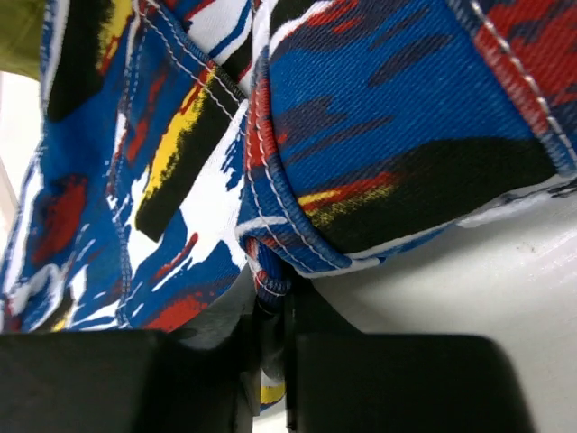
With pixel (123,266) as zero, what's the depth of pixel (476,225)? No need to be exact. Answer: -111 mm
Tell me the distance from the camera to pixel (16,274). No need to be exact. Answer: 284 mm
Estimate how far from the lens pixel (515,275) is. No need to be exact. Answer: 101 mm
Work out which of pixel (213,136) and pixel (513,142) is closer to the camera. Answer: pixel (513,142)
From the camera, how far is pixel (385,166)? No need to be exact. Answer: 76 mm
